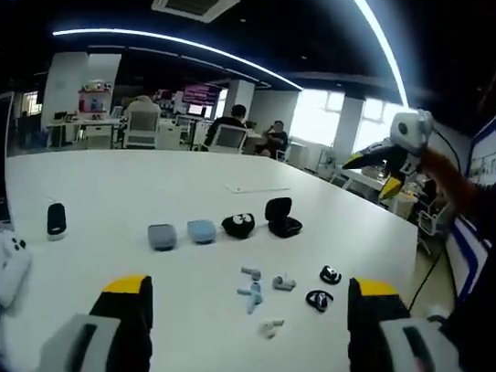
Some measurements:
Q: is the blue case @ <200, 230> thinner than 100 millimetres across
Format: JSON
A: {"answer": true}
Q: How far from the open black case @ <281, 217> is the grey case @ <163, 236>, in mm? Format: JSON
A: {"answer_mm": 283}
Q: The grey case @ <163, 236> — depth, in mm? Format: JSON
A: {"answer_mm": 296}
Q: how far between the white table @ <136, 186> and the blue case @ <200, 230>
Give it in mm. Format: JSON
A: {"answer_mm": 298}
